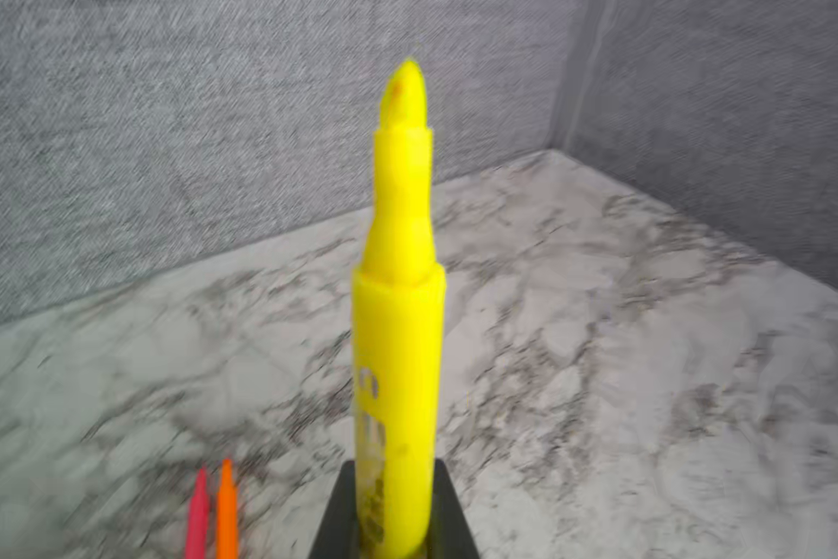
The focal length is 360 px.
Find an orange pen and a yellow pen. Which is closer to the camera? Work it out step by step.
Orange pen: at (225, 494), depth ≈ 29.8 cm
Yellow pen: at (399, 274), depth ≈ 5.4 cm
Comparison: 5.4 < 29.8
Closer to the camera: yellow pen
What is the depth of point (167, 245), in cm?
53.6
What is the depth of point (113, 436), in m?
0.341
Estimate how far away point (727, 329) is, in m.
0.448
